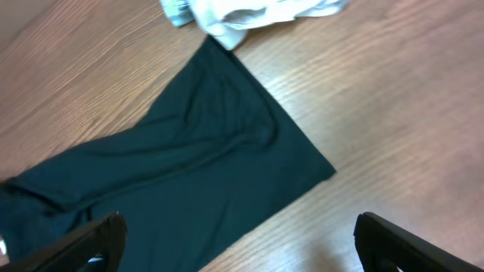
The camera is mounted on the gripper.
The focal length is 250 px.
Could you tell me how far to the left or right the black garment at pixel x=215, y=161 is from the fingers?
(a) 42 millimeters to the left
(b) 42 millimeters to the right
(a) 42 millimeters to the left
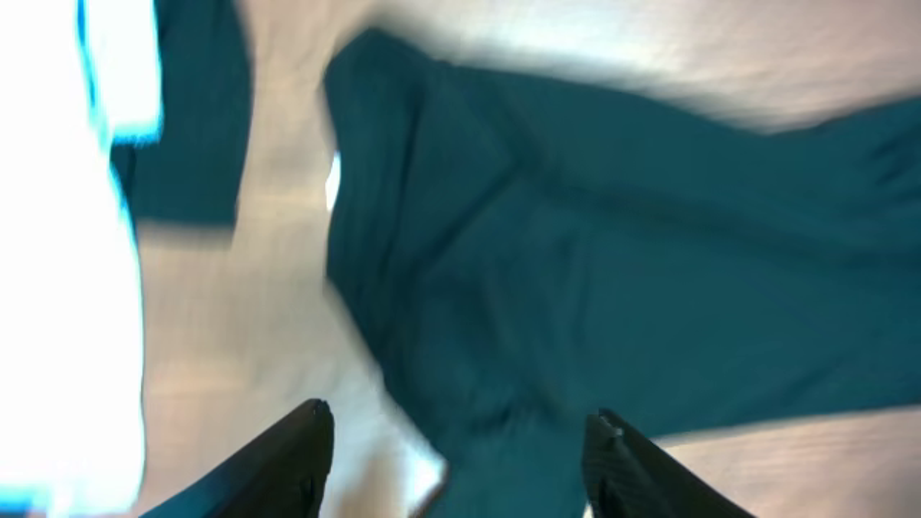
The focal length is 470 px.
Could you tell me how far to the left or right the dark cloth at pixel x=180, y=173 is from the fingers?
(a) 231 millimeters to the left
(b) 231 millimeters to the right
(a) 231 millimeters to the left
